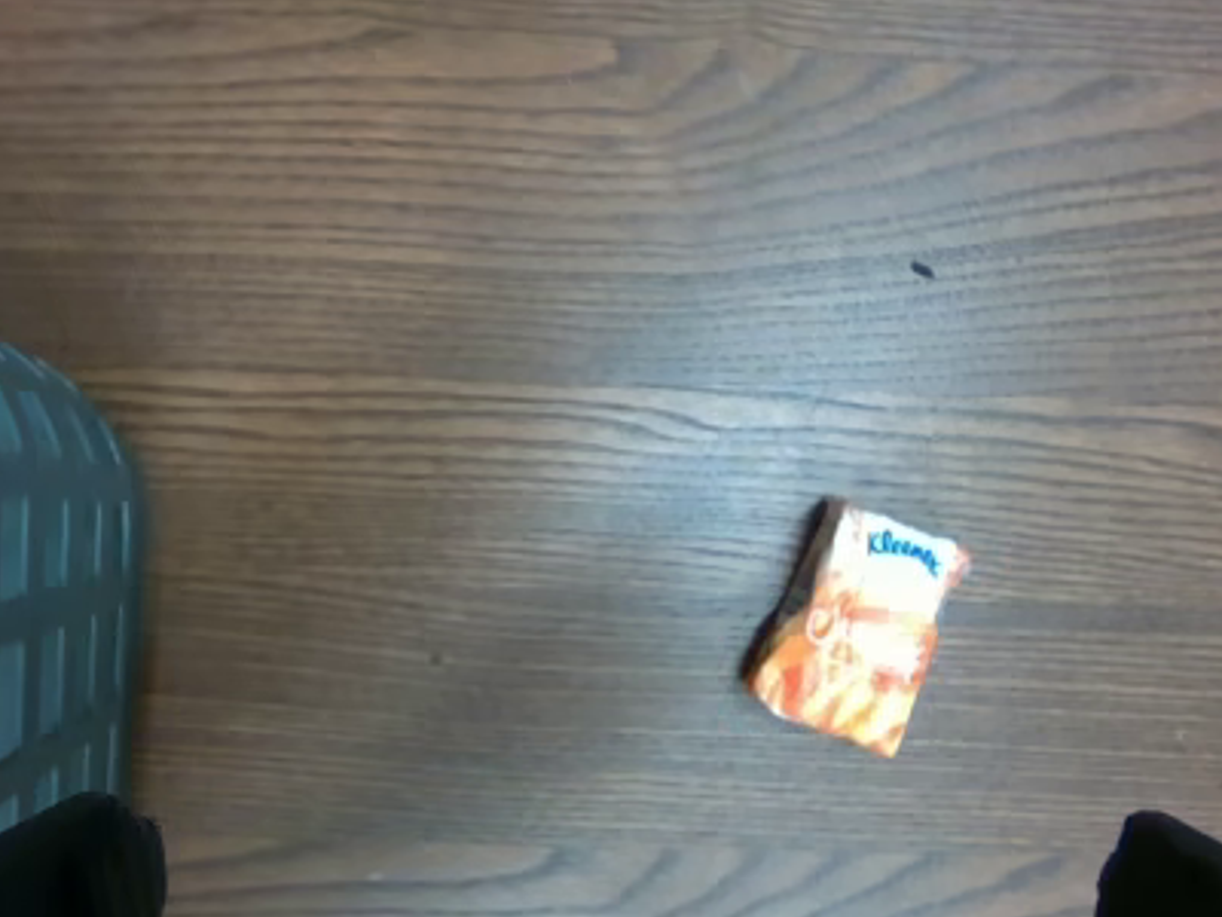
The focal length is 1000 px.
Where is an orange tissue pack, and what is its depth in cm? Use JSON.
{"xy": [856, 625], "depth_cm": 32.3}
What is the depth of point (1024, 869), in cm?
35.9
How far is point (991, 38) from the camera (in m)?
0.35
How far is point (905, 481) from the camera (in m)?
0.35
